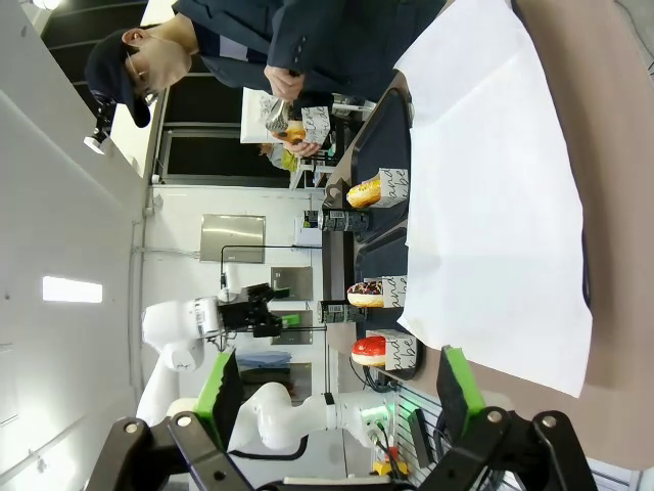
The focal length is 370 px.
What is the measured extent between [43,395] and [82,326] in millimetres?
837

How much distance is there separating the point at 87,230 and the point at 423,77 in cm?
340.7

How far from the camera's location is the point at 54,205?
94.59 inches

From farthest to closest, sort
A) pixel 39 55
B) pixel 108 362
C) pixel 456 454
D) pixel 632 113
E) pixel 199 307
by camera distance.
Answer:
pixel 108 362, pixel 39 55, pixel 199 307, pixel 632 113, pixel 456 454

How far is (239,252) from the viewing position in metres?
4.392

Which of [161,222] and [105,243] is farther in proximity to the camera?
[161,222]

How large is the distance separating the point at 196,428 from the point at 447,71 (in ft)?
1.585

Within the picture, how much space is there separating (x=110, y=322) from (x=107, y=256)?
67.4cm

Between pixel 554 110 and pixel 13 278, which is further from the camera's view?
pixel 13 278

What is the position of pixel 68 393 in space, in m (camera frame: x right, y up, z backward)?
(-2.084, -1.131, -2.314)

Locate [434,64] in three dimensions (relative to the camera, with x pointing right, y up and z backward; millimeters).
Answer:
(147, 257, -449)

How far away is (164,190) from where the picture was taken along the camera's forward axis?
4243 millimetres

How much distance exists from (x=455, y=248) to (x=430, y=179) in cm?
10.7

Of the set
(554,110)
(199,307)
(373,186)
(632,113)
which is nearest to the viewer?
(632,113)

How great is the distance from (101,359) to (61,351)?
25.73 inches

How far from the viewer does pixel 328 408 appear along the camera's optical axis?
3.330ft

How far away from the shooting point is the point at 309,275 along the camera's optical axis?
4.533 m

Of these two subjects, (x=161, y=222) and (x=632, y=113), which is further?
(x=161, y=222)

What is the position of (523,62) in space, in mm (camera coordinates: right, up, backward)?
(195, 188, -298)

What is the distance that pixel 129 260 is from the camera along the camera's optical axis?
12.517ft

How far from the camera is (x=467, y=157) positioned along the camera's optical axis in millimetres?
407

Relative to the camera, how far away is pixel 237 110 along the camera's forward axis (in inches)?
174.65

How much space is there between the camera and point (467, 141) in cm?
40.6
